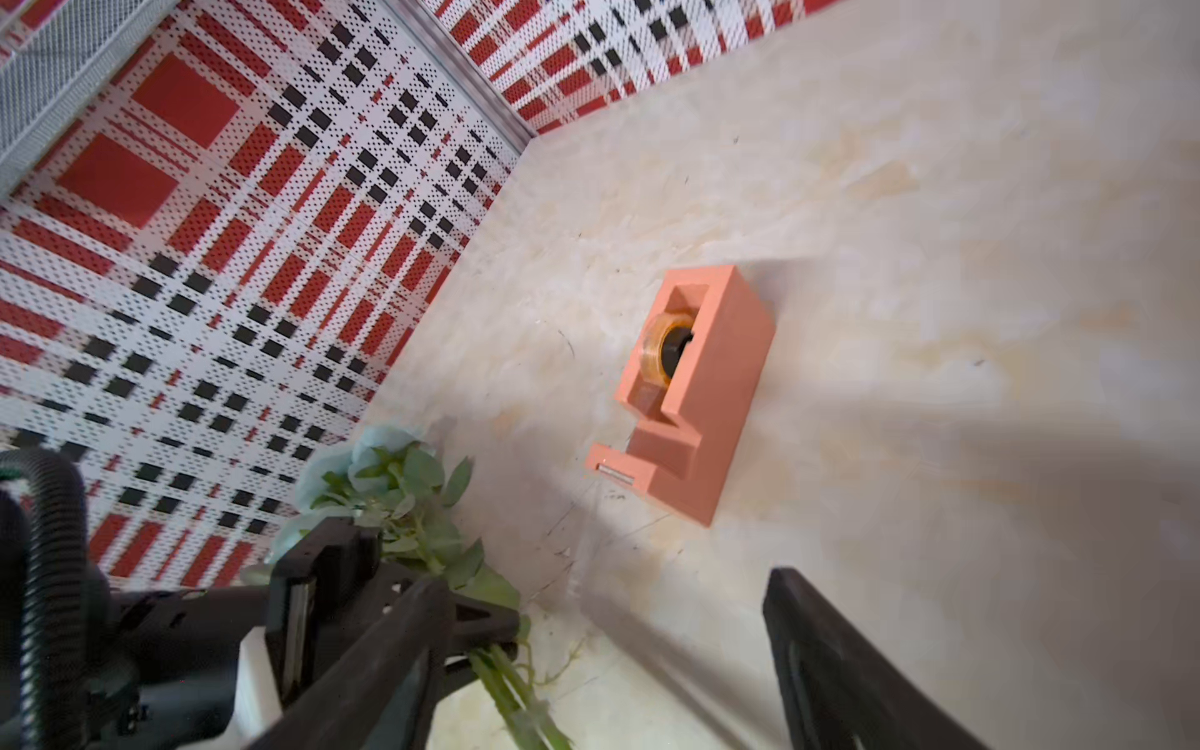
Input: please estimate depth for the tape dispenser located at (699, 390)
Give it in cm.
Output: 20.0 cm
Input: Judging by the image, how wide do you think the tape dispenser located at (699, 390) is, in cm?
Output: 7.0 cm
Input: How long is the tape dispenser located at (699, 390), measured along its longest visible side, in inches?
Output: 4.5 in
